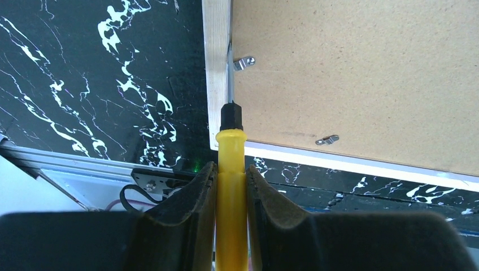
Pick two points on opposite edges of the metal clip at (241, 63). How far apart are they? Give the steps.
Real size ≈ 1.6 cm
Endpoints: (233, 66), (254, 60)
Apparent size = √((254 - 233)² + (66 - 60)²) = 22 px
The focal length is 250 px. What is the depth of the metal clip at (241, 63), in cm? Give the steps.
Distance = focal length × real size / apparent size = 250 × 1.6 / 22 = 18.2 cm
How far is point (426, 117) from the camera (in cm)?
19.1
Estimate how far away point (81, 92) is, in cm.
25.3
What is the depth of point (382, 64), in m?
0.163
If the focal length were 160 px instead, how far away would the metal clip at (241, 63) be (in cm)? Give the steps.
Distance = focal length × real size / apparent size = 160 × 1.6 / 22 = 11.6 cm
